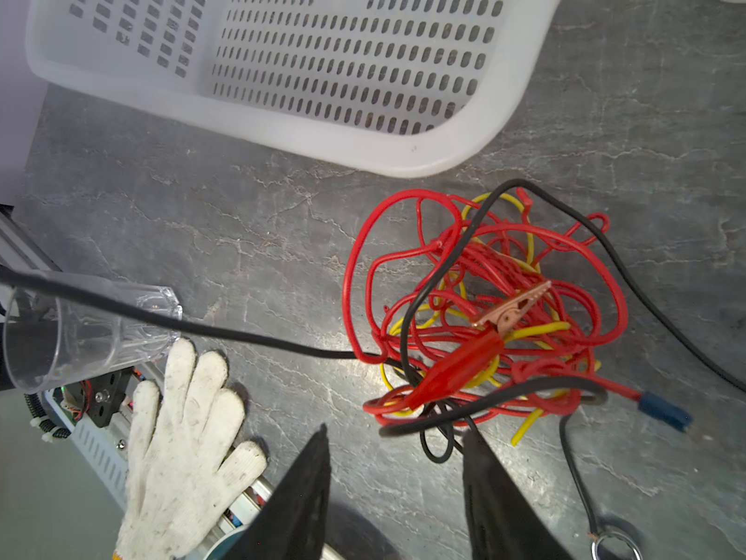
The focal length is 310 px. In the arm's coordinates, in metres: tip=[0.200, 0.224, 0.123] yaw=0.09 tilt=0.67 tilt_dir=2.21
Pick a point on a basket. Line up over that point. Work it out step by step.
Basket: pixel (383, 86)
Spot straight below the gripper: (418, 418)
Error right in the image ~ -0.050 m
Error up in the image ~ 0.184 m
Image right, in the arm's axes = (cos(yaw), sin(yaw)) = (cos(0.09), sin(0.09)) = (0.996, 0.090)
Image up, in the arm's axes = (-sin(yaw), cos(yaw)) = (-0.090, 0.996)
Move = error right * image right + error up * image up = -0.050 * (0.996, 0.090) + 0.184 * (-0.090, 0.996) = (-0.066, 0.179) m
Goal = tip + move = (0.200, 0.224) + (-0.066, 0.179) = (0.134, 0.403) m
Length of the move = sqrt((-0.066)**2 + 0.179**2) = 0.191 m
Lined up to begin with (within 0.02 m)? 0.191 >= 0.02, so no
